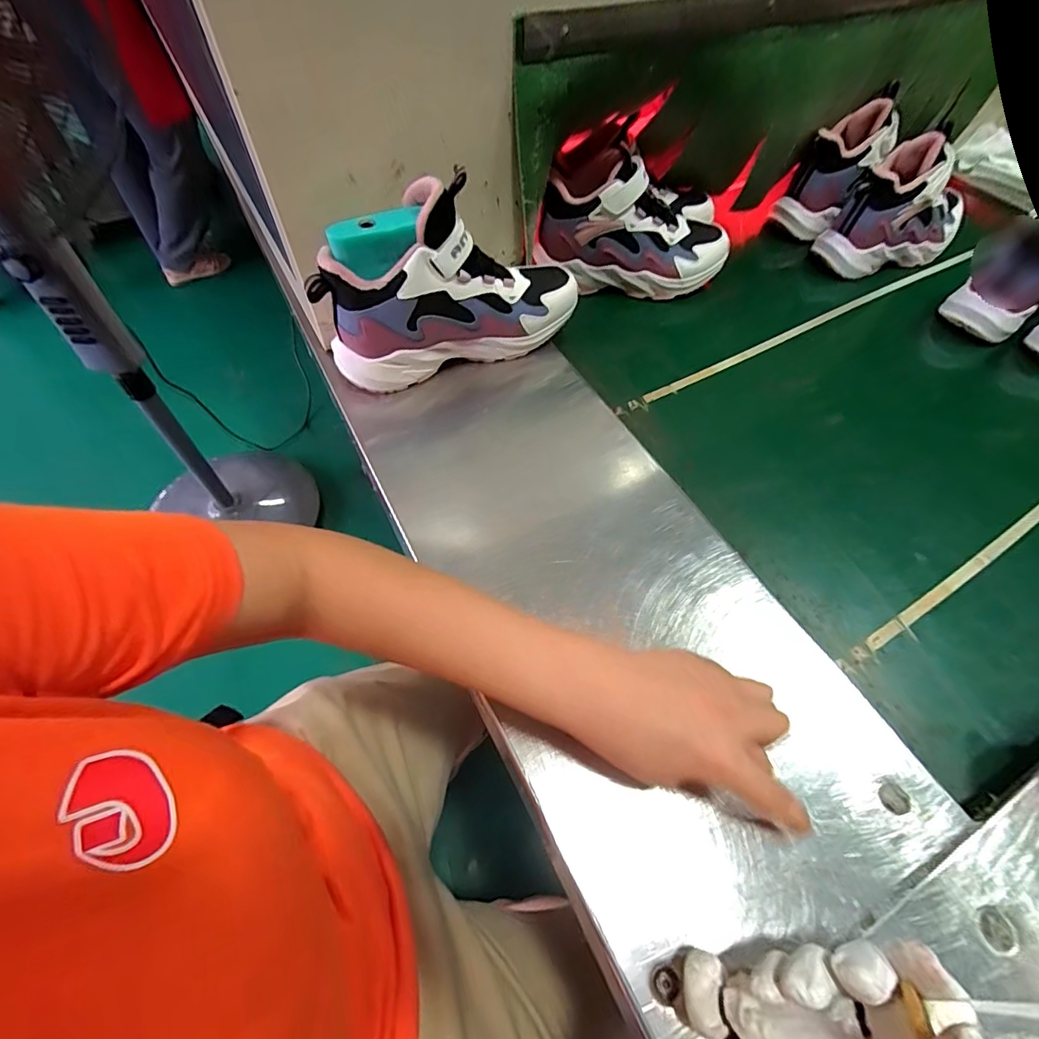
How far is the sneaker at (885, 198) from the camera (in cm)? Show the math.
Edge pixels: (949, 123), (816, 255)
Real size parallel to the image plane ≈ 24.9 cm
Size in the image = sqrt((949 - 816)^2 + (255 - 123)^2) = 187 px
Focal length ≈ 500 px
Distance from the camera = focal length * real size / size in the image = 500 * 24.9 / 187 = 66.6 cm
